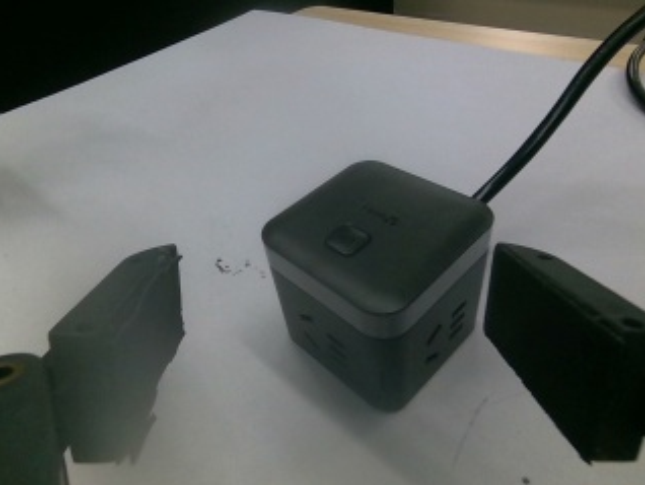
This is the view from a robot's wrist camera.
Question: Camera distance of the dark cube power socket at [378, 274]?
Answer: ~12.6 cm

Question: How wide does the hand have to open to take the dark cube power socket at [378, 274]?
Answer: ~8.0 cm

